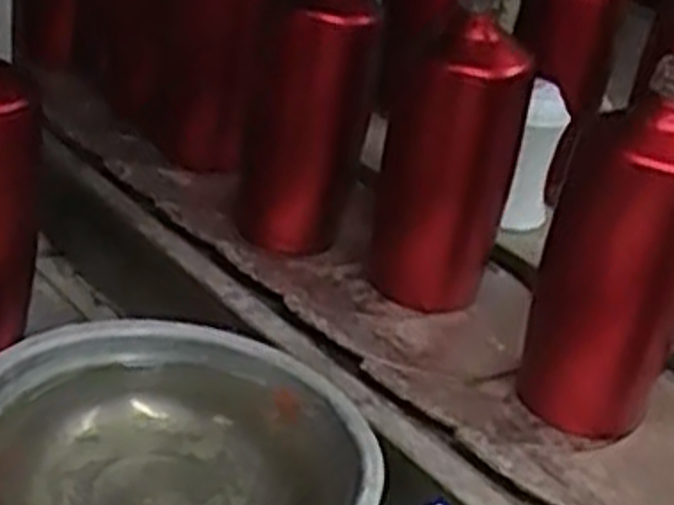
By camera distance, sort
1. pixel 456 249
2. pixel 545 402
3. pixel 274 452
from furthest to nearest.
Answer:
pixel 456 249, pixel 545 402, pixel 274 452

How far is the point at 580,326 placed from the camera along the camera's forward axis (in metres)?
0.627

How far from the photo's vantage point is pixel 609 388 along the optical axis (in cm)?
62.5

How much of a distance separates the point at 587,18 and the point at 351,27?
265 mm

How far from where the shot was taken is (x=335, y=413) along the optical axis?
0.572m

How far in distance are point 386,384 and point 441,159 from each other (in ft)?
0.495

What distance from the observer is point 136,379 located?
0.591 meters

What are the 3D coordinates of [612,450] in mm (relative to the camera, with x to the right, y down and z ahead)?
(155, 112, 630)

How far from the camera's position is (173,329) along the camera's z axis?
24.13 inches

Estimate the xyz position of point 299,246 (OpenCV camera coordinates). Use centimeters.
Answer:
(-2.7, -0.4, 80.4)

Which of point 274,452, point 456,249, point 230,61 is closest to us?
point 274,452

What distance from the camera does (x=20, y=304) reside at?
650 millimetres

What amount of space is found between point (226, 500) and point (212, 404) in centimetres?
5.9

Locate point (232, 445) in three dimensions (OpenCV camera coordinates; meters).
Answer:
(-0.055, 0.102, 0.578)

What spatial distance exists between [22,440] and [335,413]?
0.525 ft

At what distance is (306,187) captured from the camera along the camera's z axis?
77.6cm

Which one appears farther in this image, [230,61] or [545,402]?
[230,61]

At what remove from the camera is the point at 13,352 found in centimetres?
56.9

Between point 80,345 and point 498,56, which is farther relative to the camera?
point 498,56

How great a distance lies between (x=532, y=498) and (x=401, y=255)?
211 millimetres

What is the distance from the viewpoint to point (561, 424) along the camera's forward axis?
2.109 feet

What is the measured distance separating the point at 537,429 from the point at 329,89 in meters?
0.259
